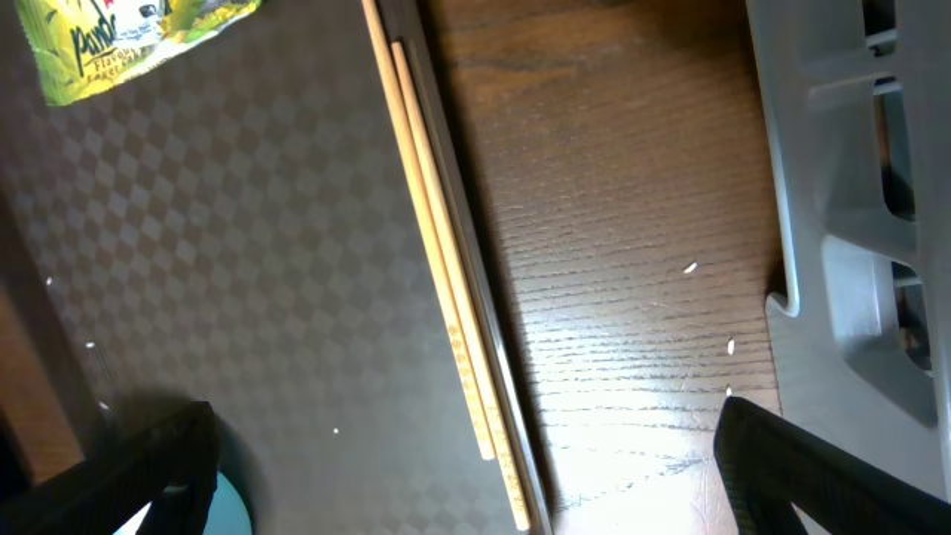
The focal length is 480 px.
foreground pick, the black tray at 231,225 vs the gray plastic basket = gray plastic basket
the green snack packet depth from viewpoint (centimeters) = 24
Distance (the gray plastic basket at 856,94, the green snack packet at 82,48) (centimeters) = 32
